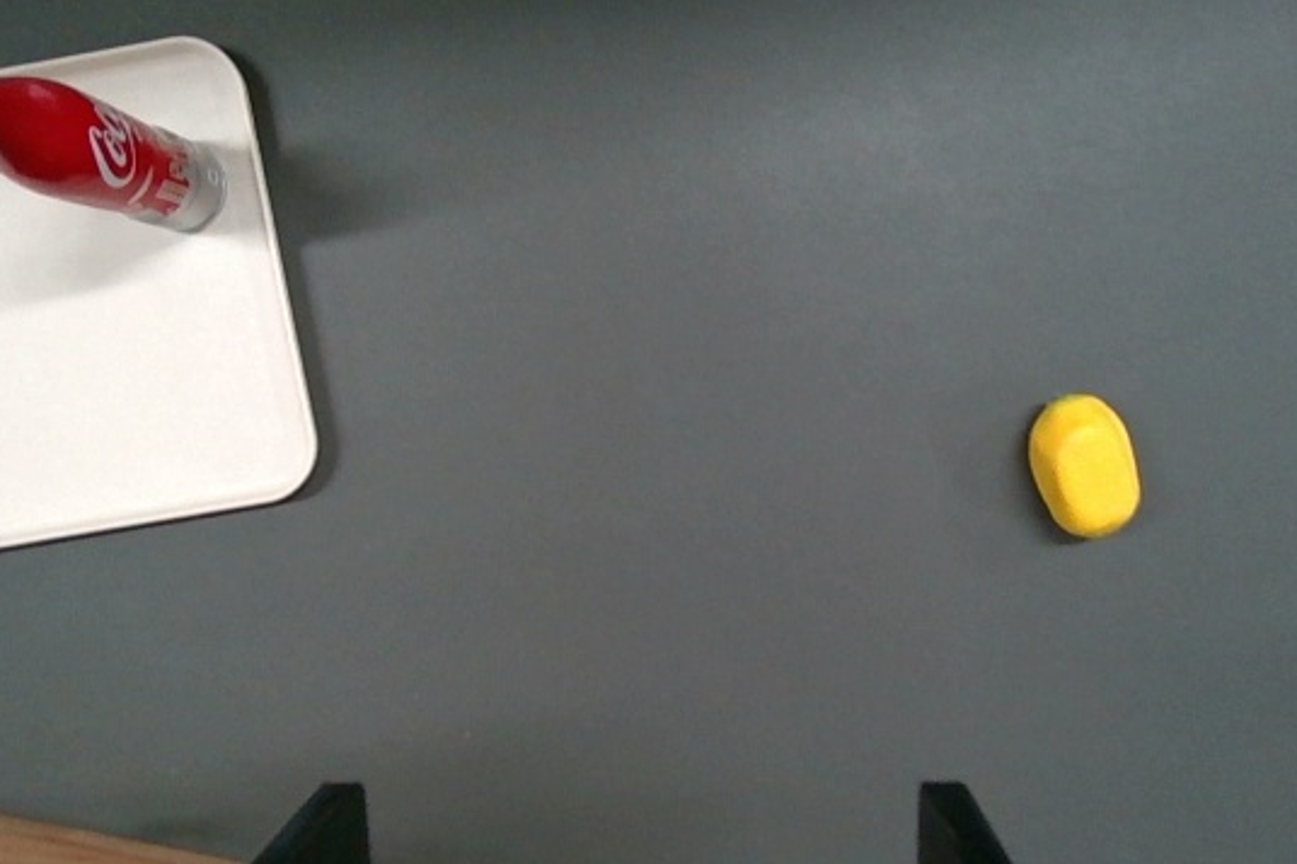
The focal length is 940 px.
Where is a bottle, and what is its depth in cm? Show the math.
Location: (85, 146)
Endpoints: (41, 192), (76, 87)
Size in pixels = √((76 − 41)² + (192 − 87)²) = 111 px
True size ≈ 5.2 cm
Depth = focal length × true size / size in pixels = 940 × 5.2 / 111 = 44.0 cm
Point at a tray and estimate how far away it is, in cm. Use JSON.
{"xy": [102, 381], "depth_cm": 54.7}
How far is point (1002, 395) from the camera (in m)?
0.546
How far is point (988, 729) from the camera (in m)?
0.565
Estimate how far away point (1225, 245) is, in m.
0.538
